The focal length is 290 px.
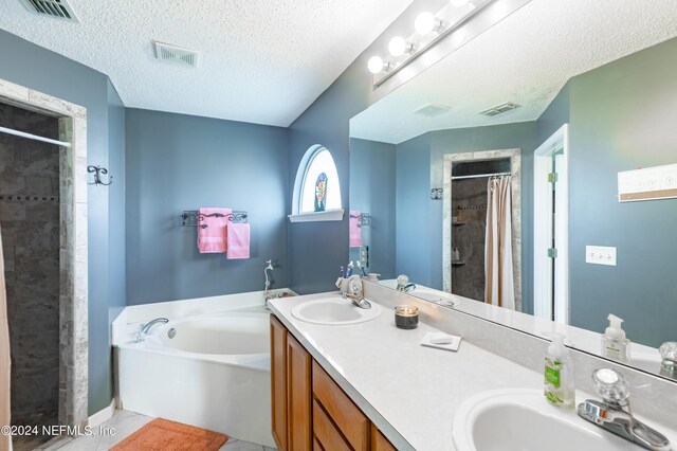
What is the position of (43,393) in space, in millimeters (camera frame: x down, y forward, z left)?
(1286, 2213, 2259)

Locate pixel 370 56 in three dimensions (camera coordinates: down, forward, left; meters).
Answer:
(-1.02, 1.75, -0.20)

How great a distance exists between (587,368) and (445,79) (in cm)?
116

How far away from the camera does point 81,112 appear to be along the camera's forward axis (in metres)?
1.90

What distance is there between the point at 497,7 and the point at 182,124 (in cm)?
272

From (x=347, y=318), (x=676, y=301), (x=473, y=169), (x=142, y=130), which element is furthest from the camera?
(x=142, y=130)

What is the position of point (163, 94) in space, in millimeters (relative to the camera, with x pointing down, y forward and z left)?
(-1071, 2365, 1435)

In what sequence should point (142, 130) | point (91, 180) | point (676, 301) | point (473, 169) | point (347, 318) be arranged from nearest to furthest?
point (676, 301)
point (473, 169)
point (347, 318)
point (91, 180)
point (142, 130)

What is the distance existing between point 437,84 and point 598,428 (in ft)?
4.22

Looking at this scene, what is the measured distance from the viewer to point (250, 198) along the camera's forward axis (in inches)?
120

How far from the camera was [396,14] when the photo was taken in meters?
1.50

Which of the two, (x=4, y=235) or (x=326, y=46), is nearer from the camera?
(x=326, y=46)

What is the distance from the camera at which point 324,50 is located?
1.79 metres

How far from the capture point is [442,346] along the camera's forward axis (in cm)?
104

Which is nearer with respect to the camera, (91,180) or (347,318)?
(347,318)

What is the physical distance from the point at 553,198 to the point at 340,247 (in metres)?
1.42

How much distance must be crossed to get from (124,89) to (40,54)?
1.82ft

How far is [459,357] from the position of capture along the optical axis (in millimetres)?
976

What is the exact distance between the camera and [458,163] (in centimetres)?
123

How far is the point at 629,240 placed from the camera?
71cm

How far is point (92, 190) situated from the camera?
198cm

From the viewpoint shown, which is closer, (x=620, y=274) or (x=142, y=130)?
(x=620, y=274)

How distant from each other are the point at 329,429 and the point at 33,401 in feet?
8.76
